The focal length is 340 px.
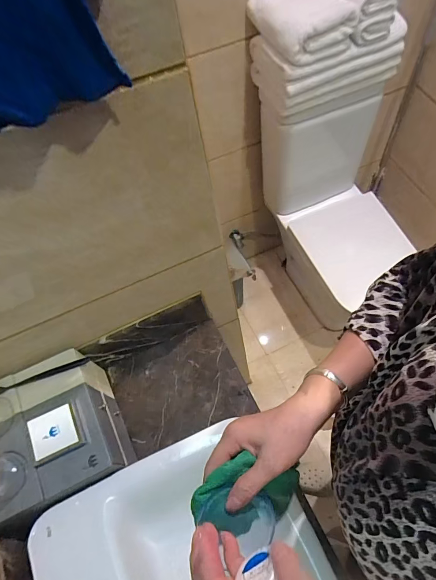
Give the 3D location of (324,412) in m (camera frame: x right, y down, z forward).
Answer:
(0.105, 0.123, 0.309)

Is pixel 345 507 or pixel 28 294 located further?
pixel 28 294

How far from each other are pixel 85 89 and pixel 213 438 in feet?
1.728

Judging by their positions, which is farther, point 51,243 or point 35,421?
point 35,421

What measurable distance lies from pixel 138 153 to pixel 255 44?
29.49 inches

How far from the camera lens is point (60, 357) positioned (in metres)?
0.703

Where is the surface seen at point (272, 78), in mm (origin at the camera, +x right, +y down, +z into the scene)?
(158, -540, 1026)

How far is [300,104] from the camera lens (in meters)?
1.012

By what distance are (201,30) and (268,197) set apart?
0.542m

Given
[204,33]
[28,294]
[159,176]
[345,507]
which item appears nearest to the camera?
[345,507]

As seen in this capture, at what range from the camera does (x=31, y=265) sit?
1.834 ft

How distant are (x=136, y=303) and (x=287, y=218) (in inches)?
30.42

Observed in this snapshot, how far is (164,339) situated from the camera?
2.712 ft

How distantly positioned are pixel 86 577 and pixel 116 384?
1.241ft

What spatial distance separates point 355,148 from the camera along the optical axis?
1349mm

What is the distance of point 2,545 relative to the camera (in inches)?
22.61

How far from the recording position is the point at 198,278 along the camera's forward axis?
732 mm

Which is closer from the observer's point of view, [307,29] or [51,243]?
[51,243]

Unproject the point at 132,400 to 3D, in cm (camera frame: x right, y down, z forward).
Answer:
(-18.9, 26.1, 77.3)

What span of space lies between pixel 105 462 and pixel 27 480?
0.133 m

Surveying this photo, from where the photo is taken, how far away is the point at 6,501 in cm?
57.0

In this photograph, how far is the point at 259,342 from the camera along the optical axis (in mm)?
1511

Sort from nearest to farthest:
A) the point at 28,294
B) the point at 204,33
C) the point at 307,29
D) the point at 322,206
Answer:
the point at 28,294
the point at 307,29
the point at 204,33
the point at 322,206
